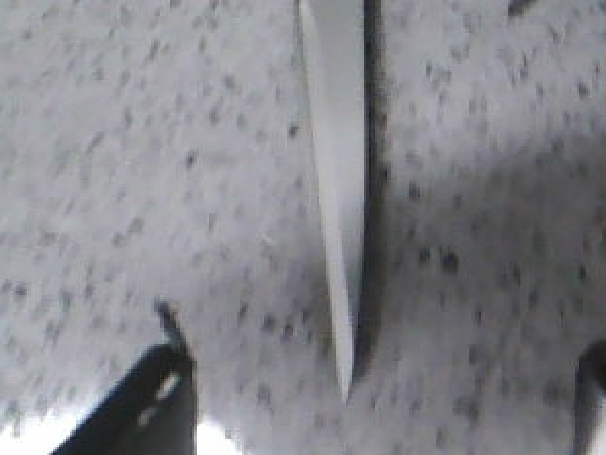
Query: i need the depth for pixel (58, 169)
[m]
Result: 0.199 m from the camera.
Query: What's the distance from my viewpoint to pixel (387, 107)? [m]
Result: Pixel (387, 107) sits about 0.194 m away.
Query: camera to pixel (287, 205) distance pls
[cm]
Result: Estimated at 19.5 cm.
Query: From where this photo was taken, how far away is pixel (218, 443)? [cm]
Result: 19.6 cm from the camera.
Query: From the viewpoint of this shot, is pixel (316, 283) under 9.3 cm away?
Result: Nope
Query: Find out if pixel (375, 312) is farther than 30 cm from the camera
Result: Nope
